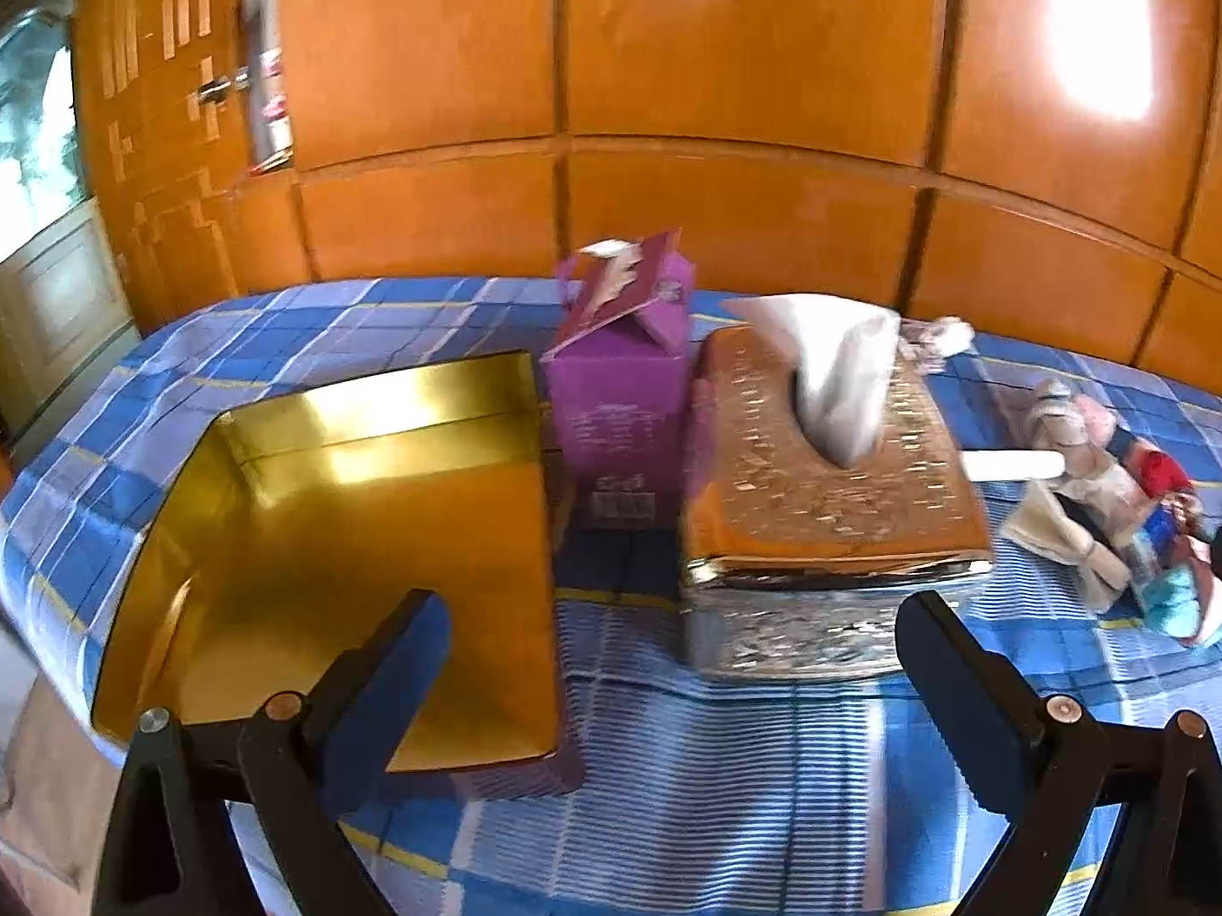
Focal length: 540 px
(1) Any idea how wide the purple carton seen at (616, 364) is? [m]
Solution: 0.064 m
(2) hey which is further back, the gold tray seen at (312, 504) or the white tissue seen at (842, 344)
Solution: the gold tray
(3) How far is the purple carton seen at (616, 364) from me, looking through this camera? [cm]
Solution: 22.8 cm
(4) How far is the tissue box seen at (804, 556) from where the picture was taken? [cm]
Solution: 17.2 cm
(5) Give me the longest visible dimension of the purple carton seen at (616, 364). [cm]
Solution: 14.9 cm
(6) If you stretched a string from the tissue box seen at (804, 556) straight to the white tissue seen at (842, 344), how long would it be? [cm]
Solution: 10.1 cm
